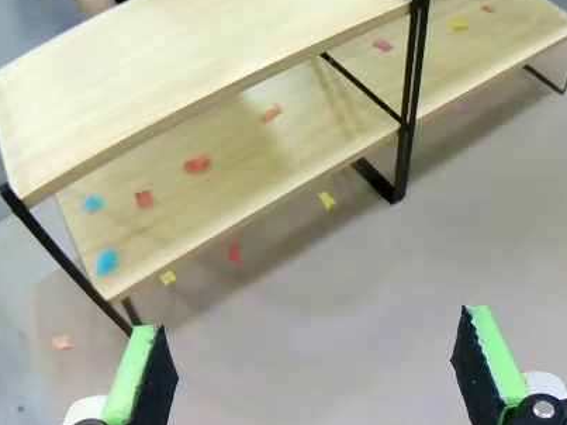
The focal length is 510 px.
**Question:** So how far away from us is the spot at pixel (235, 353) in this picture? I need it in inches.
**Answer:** 25 in from the camera.

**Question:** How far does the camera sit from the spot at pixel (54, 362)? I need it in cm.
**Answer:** Depth: 65 cm.

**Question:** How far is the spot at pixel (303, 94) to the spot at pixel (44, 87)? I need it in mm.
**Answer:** Around 332 mm.

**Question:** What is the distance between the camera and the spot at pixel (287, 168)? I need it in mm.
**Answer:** It's 582 mm away.

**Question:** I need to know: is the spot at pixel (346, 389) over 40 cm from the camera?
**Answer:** yes

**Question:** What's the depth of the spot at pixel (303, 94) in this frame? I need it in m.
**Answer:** The spot at pixel (303, 94) sits about 0.65 m away.

